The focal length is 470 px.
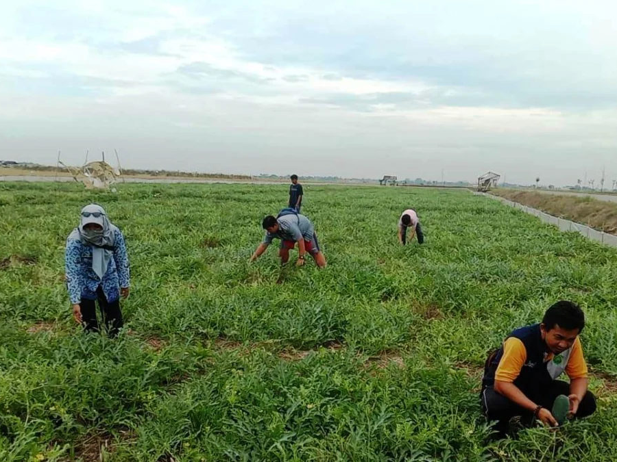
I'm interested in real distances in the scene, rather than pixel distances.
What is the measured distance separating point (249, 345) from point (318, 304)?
97cm

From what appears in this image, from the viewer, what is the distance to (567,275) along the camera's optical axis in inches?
261

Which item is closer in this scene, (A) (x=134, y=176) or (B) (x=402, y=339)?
(B) (x=402, y=339)

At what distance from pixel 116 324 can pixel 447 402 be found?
9.42 feet

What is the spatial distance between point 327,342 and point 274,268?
249 centimetres

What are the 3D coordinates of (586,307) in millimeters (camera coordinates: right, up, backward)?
(3220, -889, -5364)

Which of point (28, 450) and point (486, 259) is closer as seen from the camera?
point (28, 450)

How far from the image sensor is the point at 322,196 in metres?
26.2

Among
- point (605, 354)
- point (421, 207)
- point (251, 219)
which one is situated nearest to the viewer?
point (605, 354)

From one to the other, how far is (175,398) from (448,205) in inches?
796

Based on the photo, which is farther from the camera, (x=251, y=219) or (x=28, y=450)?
(x=251, y=219)

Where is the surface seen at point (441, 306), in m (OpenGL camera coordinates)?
(1.57, -0.89, -5.46)

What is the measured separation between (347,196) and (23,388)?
78.7 feet

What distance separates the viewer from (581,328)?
247 cm

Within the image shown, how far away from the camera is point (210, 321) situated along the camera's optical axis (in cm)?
458

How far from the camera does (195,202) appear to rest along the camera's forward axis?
1763cm

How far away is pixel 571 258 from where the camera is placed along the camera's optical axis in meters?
8.59

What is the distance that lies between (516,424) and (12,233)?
9.64m

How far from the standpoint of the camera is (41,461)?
2.48m

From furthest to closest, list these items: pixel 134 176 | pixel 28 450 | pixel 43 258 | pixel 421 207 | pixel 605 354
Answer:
pixel 134 176 → pixel 421 207 → pixel 43 258 → pixel 605 354 → pixel 28 450

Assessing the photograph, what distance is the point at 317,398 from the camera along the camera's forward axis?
305 centimetres

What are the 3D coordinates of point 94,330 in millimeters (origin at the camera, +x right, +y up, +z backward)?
(-1859, -866, -4089)

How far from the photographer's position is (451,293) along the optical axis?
574 centimetres
